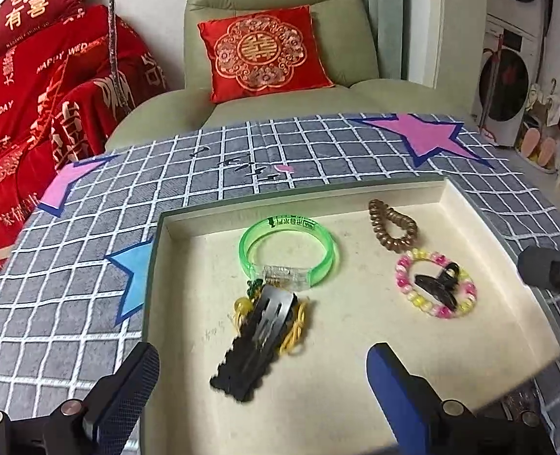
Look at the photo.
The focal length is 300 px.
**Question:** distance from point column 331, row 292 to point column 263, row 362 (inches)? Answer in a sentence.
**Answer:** The distance separating point column 331, row 292 and point column 263, row 362 is roughly 2.9 in.

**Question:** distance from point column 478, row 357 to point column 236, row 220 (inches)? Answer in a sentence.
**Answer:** The distance separating point column 478, row 357 and point column 236, row 220 is roughly 9.2 in.

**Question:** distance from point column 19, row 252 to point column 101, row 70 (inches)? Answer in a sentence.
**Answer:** The distance separating point column 19, row 252 and point column 101, row 70 is roughly 35.0 in.

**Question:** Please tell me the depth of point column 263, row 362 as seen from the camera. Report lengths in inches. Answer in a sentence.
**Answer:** In this image, the depth of point column 263, row 362 is roughly 6.9 in.

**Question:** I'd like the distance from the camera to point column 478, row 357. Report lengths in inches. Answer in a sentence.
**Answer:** From the viewpoint of this photo, point column 478, row 357 is 6.7 in away.

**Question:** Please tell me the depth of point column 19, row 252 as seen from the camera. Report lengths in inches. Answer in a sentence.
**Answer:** Along the camera's viewing axis, point column 19, row 252 is 10.9 in out.

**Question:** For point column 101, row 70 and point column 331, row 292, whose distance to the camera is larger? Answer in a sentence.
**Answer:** Given point column 101, row 70 and point column 331, row 292, the farther one from the lens is point column 101, row 70.

